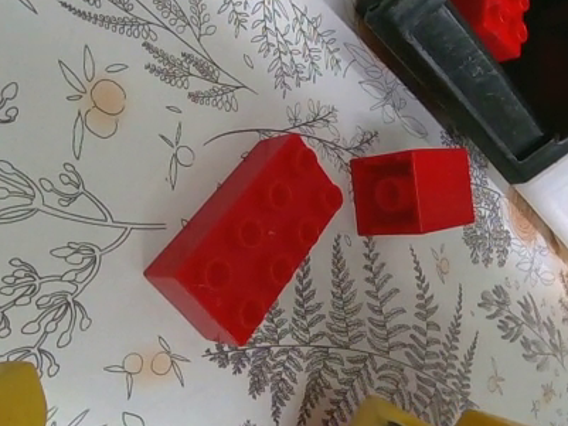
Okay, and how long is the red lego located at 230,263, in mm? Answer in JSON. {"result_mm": 64}
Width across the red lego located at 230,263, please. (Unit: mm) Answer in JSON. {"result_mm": 34}
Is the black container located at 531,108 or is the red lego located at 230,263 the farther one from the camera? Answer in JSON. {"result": "black container"}
